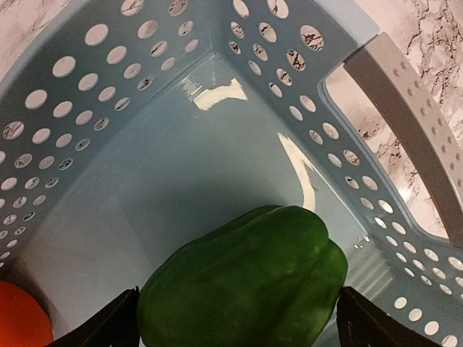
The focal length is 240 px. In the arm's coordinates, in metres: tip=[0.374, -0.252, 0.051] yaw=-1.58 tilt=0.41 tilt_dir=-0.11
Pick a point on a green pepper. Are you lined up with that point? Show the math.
Green pepper: pixel (257, 282)
Where the gripper would land: (238, 305)
Error right in the picture ≈ 0.007 m
Error up in the picture ≈ 0.017 m
Picture right, in the arm's axes = (cos(yaw), sin(yaw)) = (cos(-1.58), sin(-1.58)) = (-0.009, -1.000)
Picture up, in the arm's axes = (-sin(yaw), cos(yaw)) = (1.000, -0.009)
Move = error right × picture right + error up × picture up = 0.007 × (-0.009, -1.000) + 0.017 × (1.000, -0.009) = (0.017, -0.007) m
Target = tip + move = (0.374, -0.252) + (0.017, -0.007) = (0.391, -0.259) m
Length of the move = √(0.017² + (-0.007)²) = 0.018 m
Lined up (within 0.02 m)? 0.018 < 0.02, so yes
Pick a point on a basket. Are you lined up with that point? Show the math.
Basket: pixel (160, 119)
Where the gripper would land: (238, 305)
Error right in the picture ≈ -0.040 m
Error up in the picture ≈ 0.086 m
Picture right, in the arm's axes = (cos(yaw), sin(yaw)) = (cos(-1.58), sin(-1.58)) = (-0.009, -1.000)
Picture up, in the arm's axes = (-sin(yaw), cos(yaw)) = (1.000, -0.009)
Move = error right × picture right + error up × picture up = -0.040 × (-0.009, -1.000) + 0.086 × (1.000, -0.009) = (0.086, 0.039) m
Target = tip + move = (0.374, -0.252) + (0.086, 0.039) = (0.460, -0.213) m
Length of the move = √(0.086² + 0.039²) = 0.094 m
Lined up (within 0.02 m)? 0.094 ≥ 0.02, so no
